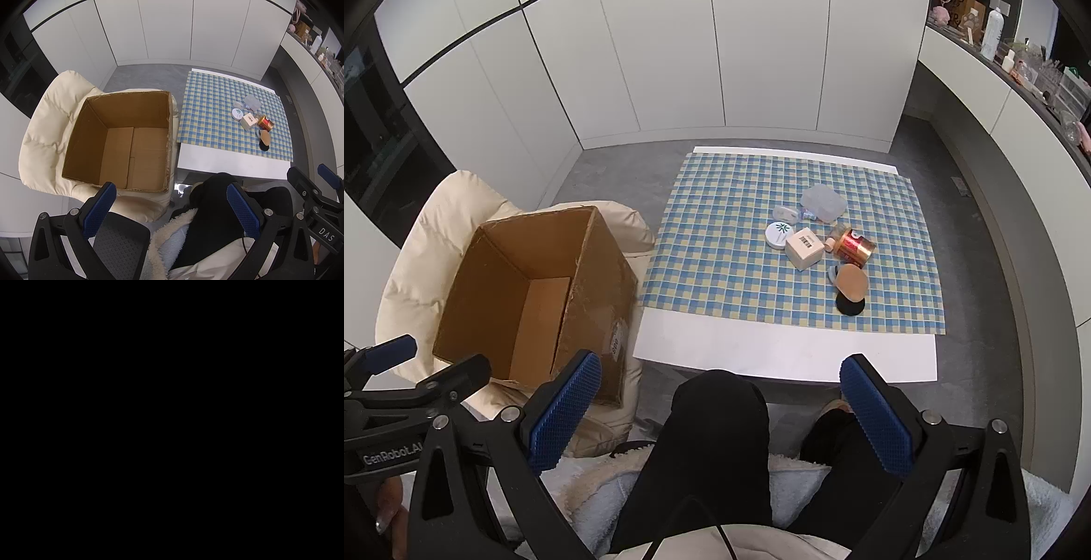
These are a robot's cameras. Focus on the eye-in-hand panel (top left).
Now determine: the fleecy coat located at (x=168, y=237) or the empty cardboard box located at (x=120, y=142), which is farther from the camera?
The empty cardboard box.

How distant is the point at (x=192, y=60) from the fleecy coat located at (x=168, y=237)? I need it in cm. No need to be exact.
150 cm.

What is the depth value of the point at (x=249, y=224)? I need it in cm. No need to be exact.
6 cm.

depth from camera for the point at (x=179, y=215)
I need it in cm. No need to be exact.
37 cm.

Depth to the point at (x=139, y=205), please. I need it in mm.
376 mm.

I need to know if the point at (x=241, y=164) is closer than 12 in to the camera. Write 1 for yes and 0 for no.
0

